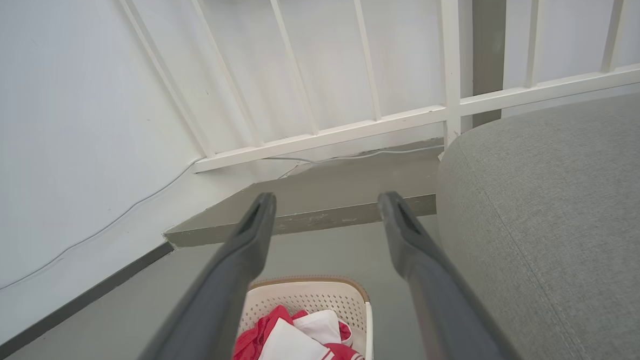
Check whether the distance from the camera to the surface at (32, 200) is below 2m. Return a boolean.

true

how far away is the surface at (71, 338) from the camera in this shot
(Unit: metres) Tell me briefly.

0.731m, roughly.

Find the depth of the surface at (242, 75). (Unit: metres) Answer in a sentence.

It's about 0.928m away.

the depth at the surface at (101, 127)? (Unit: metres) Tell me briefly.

About 0.743m from the camera.

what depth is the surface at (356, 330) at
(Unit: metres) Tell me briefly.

About 0.496m from the camera.

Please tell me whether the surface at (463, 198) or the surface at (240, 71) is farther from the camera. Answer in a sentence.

I'd go with the surface at (240, 71).

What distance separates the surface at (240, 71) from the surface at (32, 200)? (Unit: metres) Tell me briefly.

0.714m or so.

